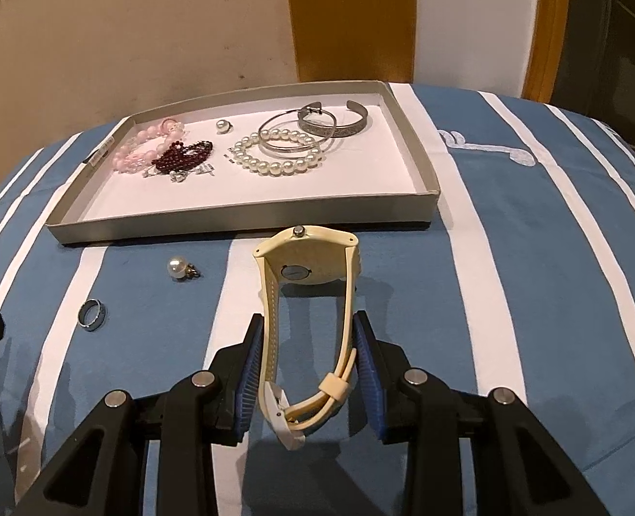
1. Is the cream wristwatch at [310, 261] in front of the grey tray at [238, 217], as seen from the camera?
yes
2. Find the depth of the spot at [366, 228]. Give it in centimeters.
The distance between the lens and the spot at [366, 228] is 18.1 cm.
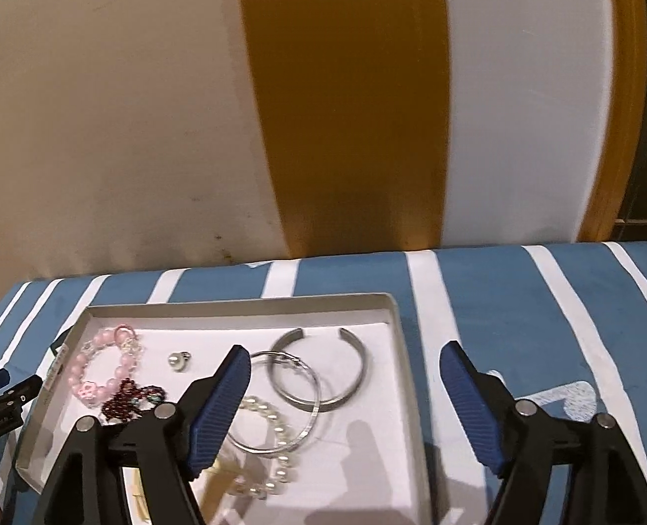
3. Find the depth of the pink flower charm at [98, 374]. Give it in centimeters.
The distance between the lens and the pink flower charm at [98, 374] is 20.7 cm.
